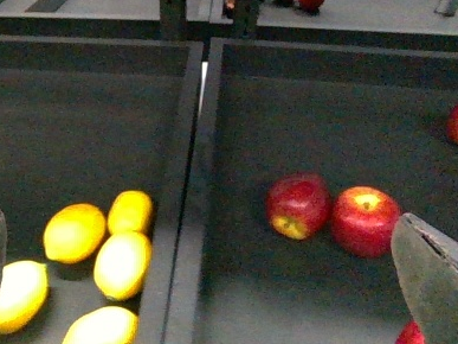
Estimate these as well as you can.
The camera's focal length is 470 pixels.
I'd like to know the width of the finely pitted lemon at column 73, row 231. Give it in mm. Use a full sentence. The true width of the finely pitted lemon at column 73, row 231 is 72 millimetres.
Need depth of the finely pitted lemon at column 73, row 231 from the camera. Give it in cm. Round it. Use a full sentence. The camera is separated from the finely pitted lemon at column 73, row 231 by 55 centimetres.
